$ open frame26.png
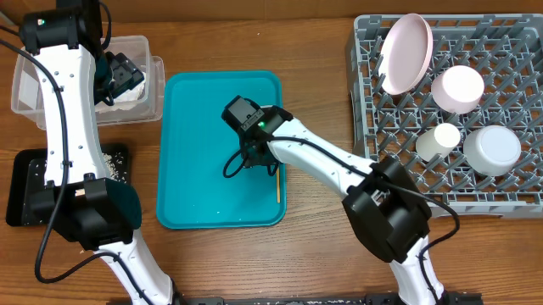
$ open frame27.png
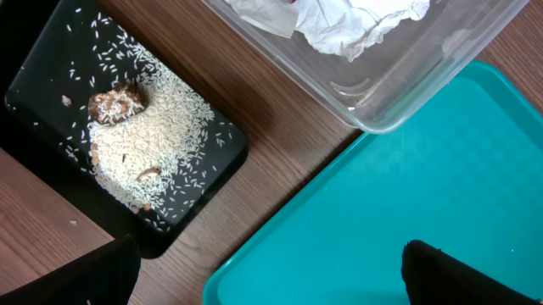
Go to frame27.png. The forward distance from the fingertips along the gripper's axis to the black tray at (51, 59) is 25.0 centimeters.
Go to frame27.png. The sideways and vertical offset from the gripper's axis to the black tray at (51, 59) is 24.8 centimeters to the left and 3.2 centimeters up.
